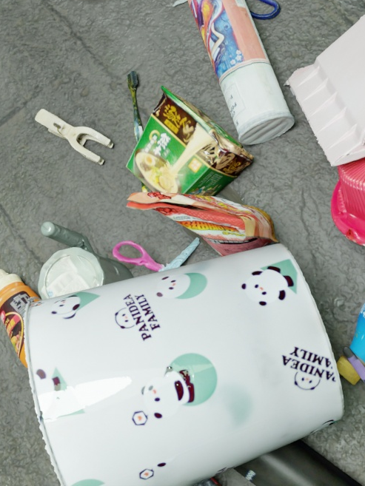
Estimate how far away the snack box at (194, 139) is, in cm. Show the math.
Edge pixels: (162, 90), (252, 162)
Physical size ~ 13.8 cm
Size in the image = sqrt((252 - 162)**2 + (162 - 90)**2) = 115 px
Focal length ~ 680 px
Distance = focal length * physical size / size in the image = 680 * 13.8 / 115 = 81.6 cm
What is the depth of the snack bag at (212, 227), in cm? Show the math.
Edge pixels: (127, 201), (277, 241)
Physical size ~ 16.6 cm
Size in the image = sqrt((277 - 127)**2 + (241 - 201)**2) = 155 px
Distance = focal length * physical size / size in the image = 680 * 16.6 / 155 = 72.8 cm
